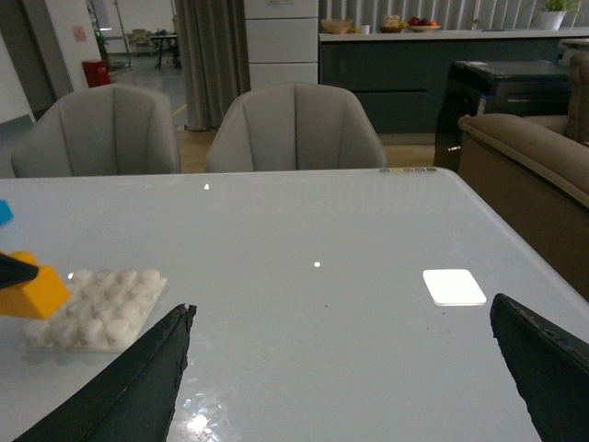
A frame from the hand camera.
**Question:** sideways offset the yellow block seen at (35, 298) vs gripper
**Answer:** Left by 8.8 inches.

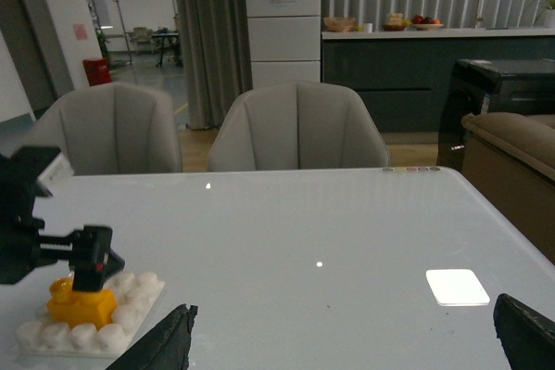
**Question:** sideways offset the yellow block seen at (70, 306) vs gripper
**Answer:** Left by 10.3 inches.

